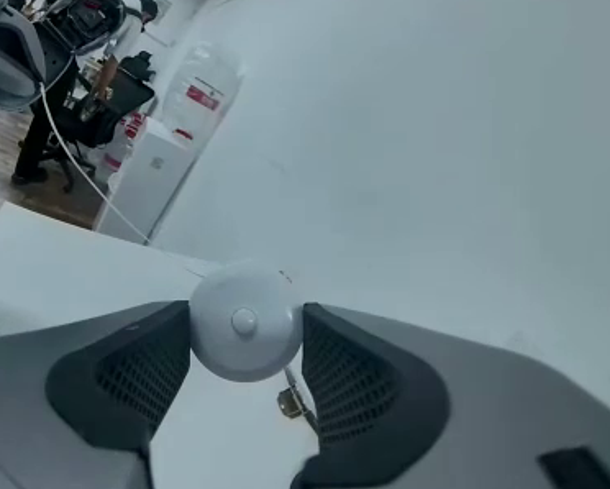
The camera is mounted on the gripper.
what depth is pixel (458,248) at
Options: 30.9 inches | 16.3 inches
16.3 inches
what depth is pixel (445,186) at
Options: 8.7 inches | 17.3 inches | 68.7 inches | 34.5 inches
17.3 inches
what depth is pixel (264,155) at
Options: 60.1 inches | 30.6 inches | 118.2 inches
30.6 inches
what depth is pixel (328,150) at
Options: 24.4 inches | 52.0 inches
24.4 inches
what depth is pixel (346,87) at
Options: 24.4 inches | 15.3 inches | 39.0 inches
24.4 inches
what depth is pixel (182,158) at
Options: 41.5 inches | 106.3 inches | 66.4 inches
41.5 inches
